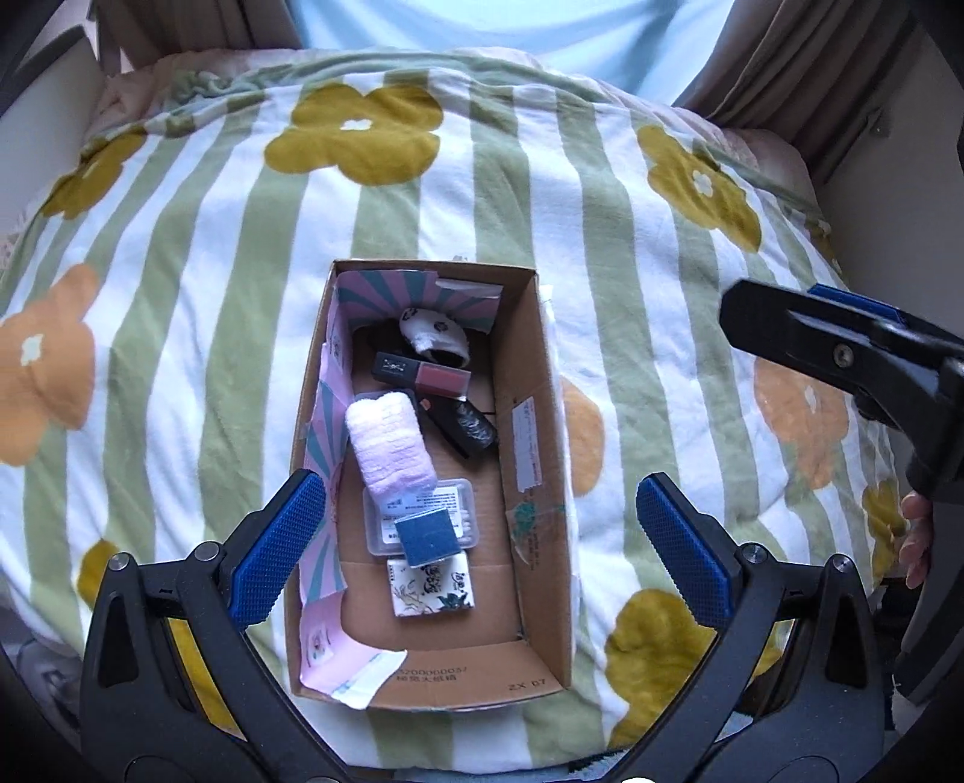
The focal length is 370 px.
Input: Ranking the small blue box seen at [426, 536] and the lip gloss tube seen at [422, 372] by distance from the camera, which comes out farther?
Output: the lip gloss tube
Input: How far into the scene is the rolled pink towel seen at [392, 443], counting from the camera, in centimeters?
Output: 26.0 cm
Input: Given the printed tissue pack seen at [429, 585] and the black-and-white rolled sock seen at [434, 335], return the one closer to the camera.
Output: the printed tissue pack
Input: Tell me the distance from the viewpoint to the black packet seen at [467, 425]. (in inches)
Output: 12.3 in
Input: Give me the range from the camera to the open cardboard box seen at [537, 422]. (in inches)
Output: 10.1 in
